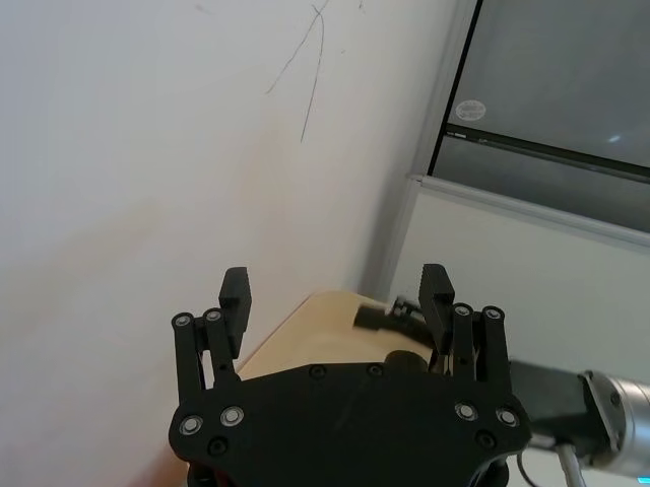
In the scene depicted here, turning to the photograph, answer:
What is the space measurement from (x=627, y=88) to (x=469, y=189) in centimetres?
61.5

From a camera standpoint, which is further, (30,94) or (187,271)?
(187,271)

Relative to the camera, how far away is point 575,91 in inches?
43.91

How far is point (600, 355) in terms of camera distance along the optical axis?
86.3 centimetres

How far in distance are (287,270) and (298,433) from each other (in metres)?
0.361

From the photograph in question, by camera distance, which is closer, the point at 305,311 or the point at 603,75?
the point at 305,311

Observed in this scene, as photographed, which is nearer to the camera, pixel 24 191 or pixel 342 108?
pixel 24 191

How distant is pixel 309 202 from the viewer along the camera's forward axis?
46.0 centimetres

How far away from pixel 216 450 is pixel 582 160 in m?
1.343

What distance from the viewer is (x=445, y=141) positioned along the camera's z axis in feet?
4.150

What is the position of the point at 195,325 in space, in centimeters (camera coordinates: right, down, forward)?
(-5.0, 3.1, 15.5)

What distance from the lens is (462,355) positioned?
145 millimetres

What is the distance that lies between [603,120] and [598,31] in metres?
0.232

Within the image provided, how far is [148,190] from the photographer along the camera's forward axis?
215 mm

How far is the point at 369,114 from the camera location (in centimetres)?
57.4

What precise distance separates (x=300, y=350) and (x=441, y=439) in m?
0.479

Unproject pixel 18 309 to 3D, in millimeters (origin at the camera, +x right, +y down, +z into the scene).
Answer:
(-127, 27, 164)

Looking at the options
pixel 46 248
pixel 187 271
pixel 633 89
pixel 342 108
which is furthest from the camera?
pixel 633 89

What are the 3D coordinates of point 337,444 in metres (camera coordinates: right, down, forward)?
(0.004, 0.054, 0.108)

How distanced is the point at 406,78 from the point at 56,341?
708 mm

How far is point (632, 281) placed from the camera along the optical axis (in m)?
0.817

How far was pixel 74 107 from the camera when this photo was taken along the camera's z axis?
160 mm

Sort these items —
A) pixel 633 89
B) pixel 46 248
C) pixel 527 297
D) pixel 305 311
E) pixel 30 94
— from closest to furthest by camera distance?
pixel 30 94 < pixel 46 248 < pixel 305 311 < pixel 527 297 < pixel 633 89
